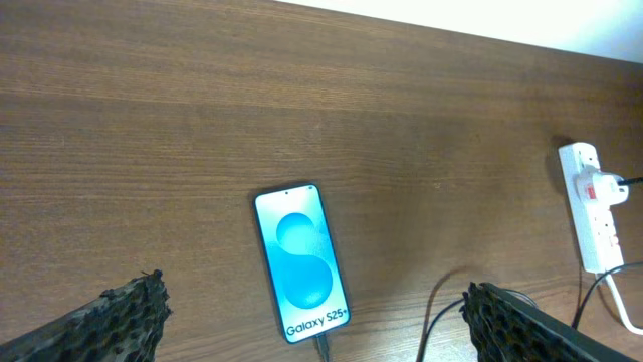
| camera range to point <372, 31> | 462 millimetres |
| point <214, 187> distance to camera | 344 millimetres |
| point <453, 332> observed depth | 405 millimetres |
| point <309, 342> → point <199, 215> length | 176 millimetres |
